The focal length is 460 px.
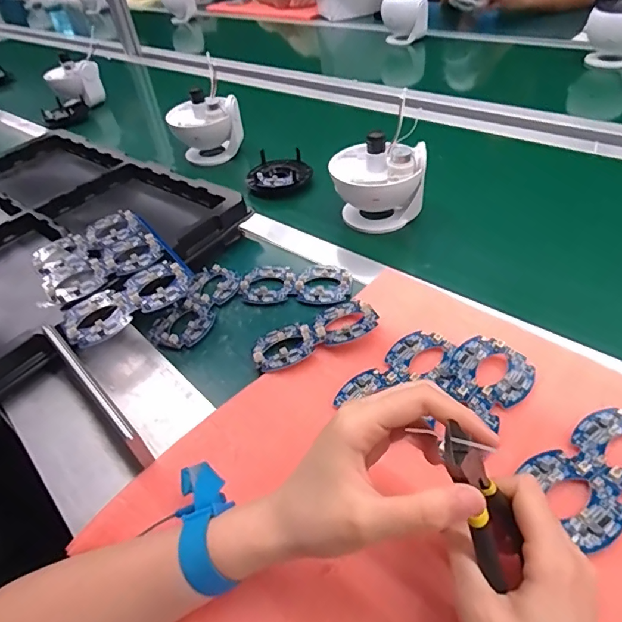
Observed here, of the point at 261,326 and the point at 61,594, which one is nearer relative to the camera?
the point at 61,594

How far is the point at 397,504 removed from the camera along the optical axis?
0.219 metres

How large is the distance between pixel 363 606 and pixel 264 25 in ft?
6.209

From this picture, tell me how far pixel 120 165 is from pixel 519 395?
25.25 inches

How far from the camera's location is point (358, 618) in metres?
0.283

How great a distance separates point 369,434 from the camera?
0.783 ft

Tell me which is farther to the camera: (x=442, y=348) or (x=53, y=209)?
(x=53, y=209)

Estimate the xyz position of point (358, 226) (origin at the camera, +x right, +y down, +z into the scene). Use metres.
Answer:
(0.064, -0.114, 0.620)

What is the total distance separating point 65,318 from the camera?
457mm

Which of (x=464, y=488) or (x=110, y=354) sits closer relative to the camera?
(x=464, y=488)

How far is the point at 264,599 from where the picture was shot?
29.3 centimetres

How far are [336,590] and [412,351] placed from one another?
0.208m

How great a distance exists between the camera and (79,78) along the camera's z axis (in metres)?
1.028

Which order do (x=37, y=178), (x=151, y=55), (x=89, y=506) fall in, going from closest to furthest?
1. (x=89, y=506)
2. (x=37, y=178)
3. (x=151, y=55)

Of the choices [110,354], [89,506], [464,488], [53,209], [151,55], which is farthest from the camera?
[151,55]

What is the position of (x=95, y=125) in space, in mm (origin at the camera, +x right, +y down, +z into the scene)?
(-495, -427, 1059)

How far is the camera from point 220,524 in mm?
270

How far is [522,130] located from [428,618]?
2.434 feet

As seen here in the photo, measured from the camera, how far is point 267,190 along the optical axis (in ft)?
2.264

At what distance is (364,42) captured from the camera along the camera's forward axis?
143.8cm

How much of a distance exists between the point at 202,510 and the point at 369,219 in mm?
446

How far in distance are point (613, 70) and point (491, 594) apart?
1.138 m

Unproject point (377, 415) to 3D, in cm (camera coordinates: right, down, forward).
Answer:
(3.4, 5.4, 23.9)
